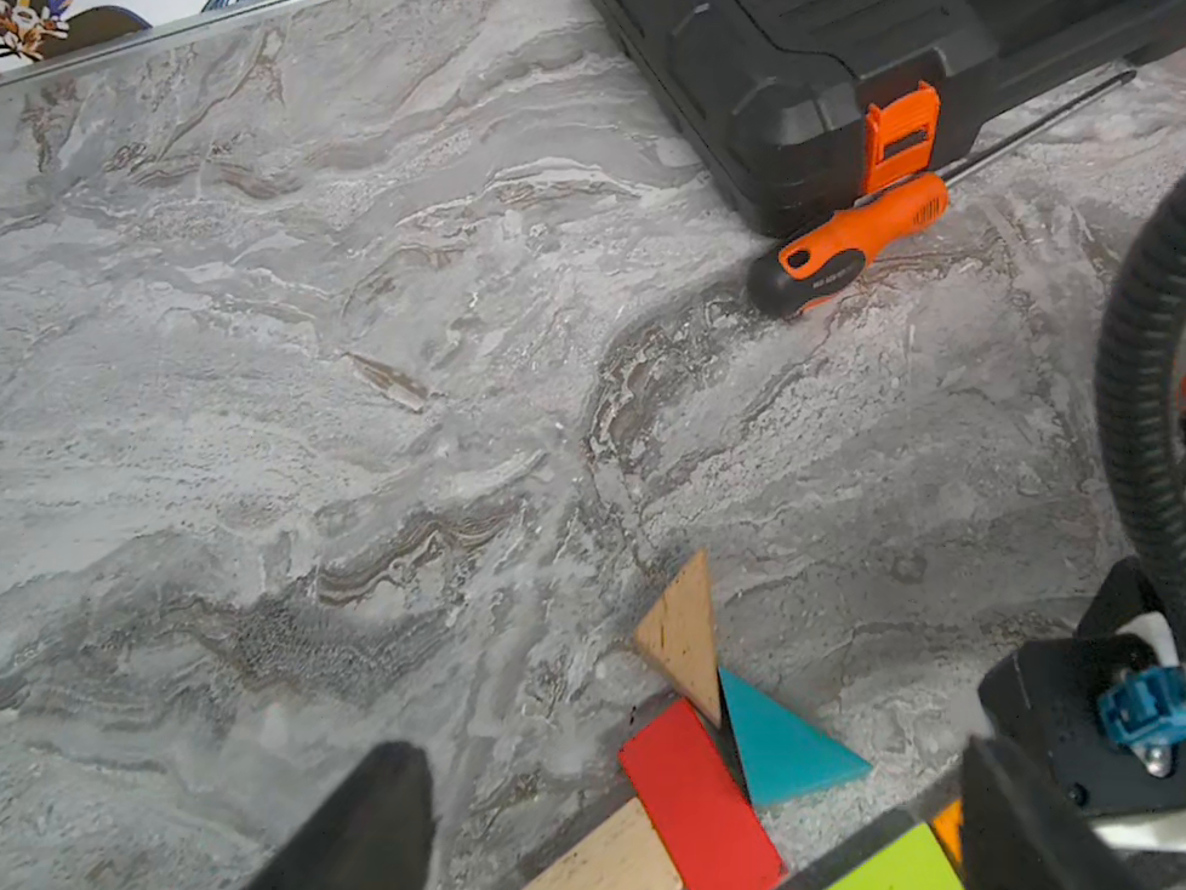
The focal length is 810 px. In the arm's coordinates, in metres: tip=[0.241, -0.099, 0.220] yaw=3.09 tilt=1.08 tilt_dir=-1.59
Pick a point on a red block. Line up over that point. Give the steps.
Red block: pixel (701, 814)
Where the gripper would land: (730, 880)
Gap right in the image ≈ -0.009 m
Gap up in the image ≈ 0.017 m
Image right, in the arm's axes = (cos(yaw), sin(yaw)) = (cos(3.09), sin(3.09)) = (-0.999, 0.052)
Image up, in the arm's axes = (-sin(yaw), cos(yaw)) = (-0.052, -0.999)
Move = gap right * image right + gap up * image up = -0.009 * (-0.999, 0.052) + 0.017 * (-0.052, -0.999) = (0.008, -0.017) m
Goal = tip + move = (0.241, -0.099) + (0.008, -0.017) = (0.249, -0.116) m
Distance to move = sqrt(0.008^2 + (-0.017)^2) = 0.019 m
Lined up to begin with (within 0.02 m)? 0.019 < 0.02, so yes
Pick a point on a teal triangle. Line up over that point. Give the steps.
Teal triangle: pixel (790, 758)
Where the gripper would land: (730, 880)
Gap right in the image ≈ 0.021 m
Gap up in the image ≈ 0.031 m
Image right, in the arm's axes = (cos(yaw), sin(yaw)) = (cos(3.09), sin(3.09)) = (-0.999, 0.052)
Image up, in the arm's axes = (-sin(yaw), cos(yaw)) = (-0.052, -0.999)
Move = gap right * image right + gap up * image up = 0.021 * (-0.999, 0.052) + 0.031 * (-0.052, -0.999) = (-0.023, -0.030) m
Goal = tip + move = (0.241, -0.099) + (-0.023, -0.030) = (0.218, -0.129) m
Distance to move = sqrt((-0.023)^2 + (-0.030)^2) = 0.038 m
Lined up to begin with (within 0.02 m)? 0.038 >= 0.02, so no
